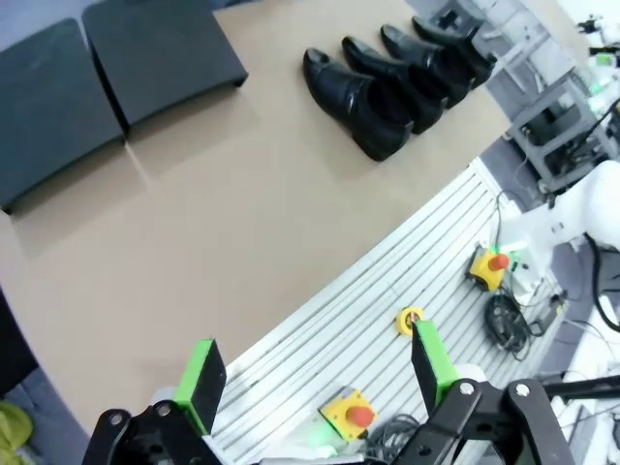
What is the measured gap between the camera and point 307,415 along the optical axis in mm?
597

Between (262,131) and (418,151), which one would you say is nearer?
(262,131)

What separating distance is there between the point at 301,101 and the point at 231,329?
42.6 cm

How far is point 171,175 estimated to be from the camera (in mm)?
504

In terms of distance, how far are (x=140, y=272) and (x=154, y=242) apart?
0.156ft

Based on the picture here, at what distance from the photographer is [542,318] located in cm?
83.3

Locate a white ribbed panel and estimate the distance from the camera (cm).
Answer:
(387, 291), 73.1 cm

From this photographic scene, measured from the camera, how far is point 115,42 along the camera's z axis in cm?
42.8

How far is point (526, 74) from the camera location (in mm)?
2819

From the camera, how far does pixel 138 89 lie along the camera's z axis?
446 mm

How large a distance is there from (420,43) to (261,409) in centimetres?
86.3

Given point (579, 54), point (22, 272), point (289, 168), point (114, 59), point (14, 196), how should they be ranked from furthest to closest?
point (579, 54)
point (289, 168)
point (114, 59)
point (22, 272)
point (14, 196)

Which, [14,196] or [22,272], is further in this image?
[22,272]

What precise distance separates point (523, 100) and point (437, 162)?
2714 mm

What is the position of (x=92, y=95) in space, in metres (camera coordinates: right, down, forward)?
(-0.315, -0.205, 0.410)

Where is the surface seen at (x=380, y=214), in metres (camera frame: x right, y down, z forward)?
(0.121, -0.040, 0.614)

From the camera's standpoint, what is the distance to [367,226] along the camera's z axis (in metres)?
0.597

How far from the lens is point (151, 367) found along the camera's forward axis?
16.42 inches
